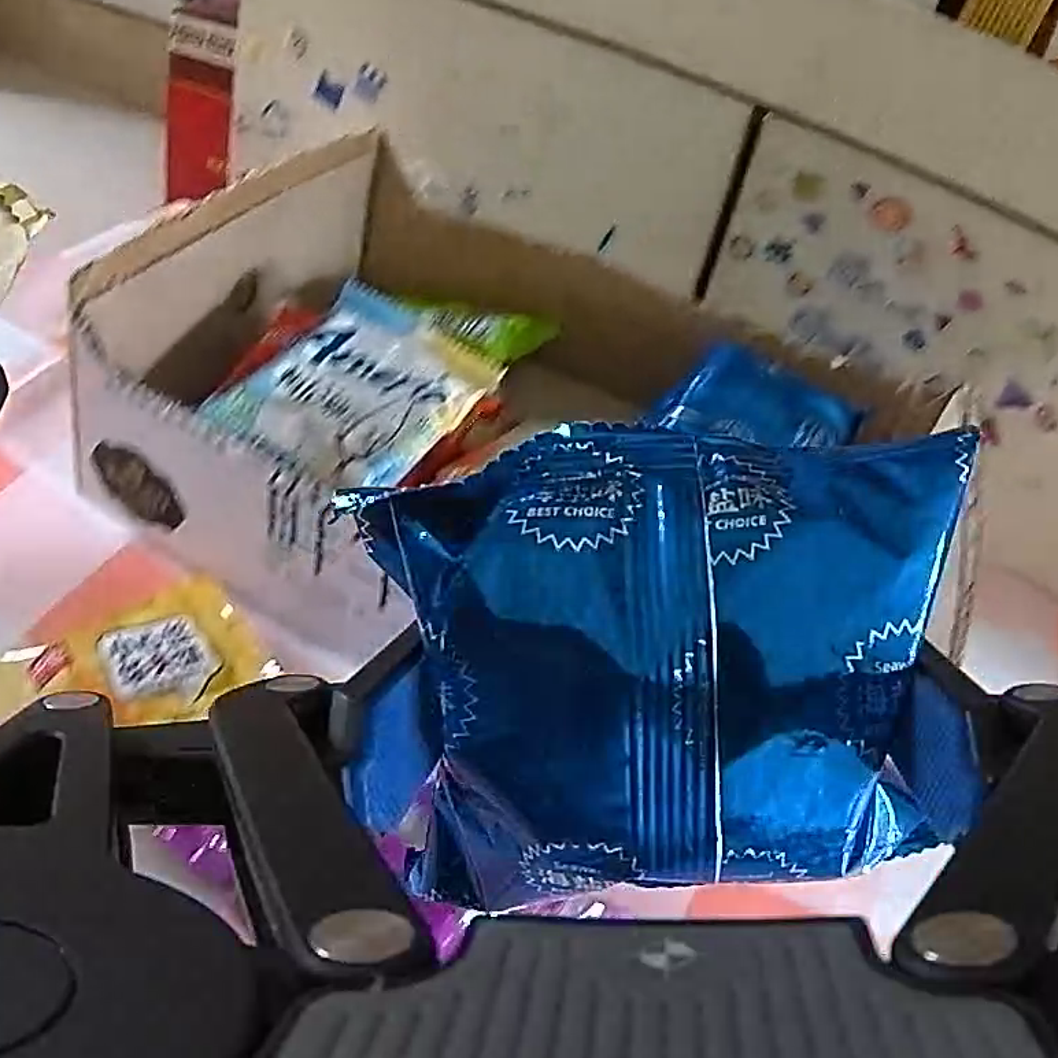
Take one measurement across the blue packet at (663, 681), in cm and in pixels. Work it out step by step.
Real size ≈ 5.5 cm
Opposite edges: (659, 430), (667, 884)
Apparent size = √((667 − 659)² + (884 − 430)²) = 454 px
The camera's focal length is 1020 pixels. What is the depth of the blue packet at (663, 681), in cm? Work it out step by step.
Distance = focal length × real size / apparent size = 1020 × 5.5 / 454 = 12.4 cm
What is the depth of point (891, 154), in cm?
37.4
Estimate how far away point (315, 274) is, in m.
0.423
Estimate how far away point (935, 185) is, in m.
0.374
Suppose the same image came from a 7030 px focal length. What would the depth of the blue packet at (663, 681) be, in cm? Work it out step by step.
Distance = focal length × real size / apparent size = 7030 × 5.5 / 454 = 85.2 cm
